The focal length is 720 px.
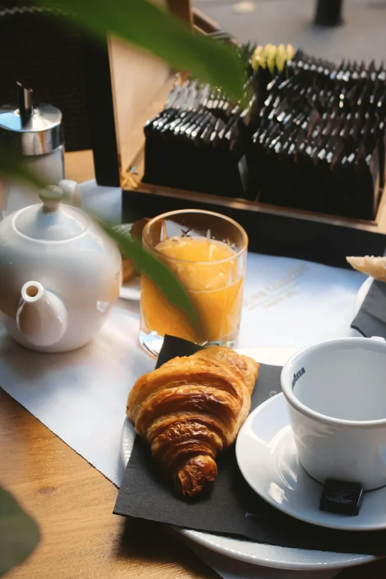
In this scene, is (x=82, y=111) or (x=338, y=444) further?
(x=82, y=111)

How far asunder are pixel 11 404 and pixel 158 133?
0.43m

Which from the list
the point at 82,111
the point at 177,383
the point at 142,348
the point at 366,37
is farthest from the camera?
the point at 366,37

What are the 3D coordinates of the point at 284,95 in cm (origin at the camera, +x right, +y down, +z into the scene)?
(14, -30, 112)

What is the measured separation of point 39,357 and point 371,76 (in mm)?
749

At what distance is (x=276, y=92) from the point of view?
1.13 meters

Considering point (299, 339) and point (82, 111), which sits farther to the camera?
point (82, 111)

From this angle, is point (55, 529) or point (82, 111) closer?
point (55, 529)

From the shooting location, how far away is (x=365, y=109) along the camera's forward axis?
3.52 ft

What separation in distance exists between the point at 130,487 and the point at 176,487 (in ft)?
0.12

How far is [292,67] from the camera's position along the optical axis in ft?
3.95

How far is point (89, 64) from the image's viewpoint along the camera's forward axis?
99 cm

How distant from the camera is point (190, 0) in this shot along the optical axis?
132cm

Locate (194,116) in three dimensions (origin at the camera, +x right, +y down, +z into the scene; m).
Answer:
(0.00, -0.25, 1.03)

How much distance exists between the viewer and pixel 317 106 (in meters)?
1.09

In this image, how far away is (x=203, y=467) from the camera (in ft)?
1.92

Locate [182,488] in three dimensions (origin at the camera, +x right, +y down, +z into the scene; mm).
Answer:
(-8, 161, 578)

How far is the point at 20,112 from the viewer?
35.6 inches

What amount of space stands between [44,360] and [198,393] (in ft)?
0.73

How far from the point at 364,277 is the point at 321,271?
0.19ft

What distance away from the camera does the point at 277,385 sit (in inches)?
28.1

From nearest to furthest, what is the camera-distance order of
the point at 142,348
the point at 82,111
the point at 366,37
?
the point at 142,348, the point at 82,111, the point at 366,37

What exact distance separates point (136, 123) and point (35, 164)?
289 millimetres
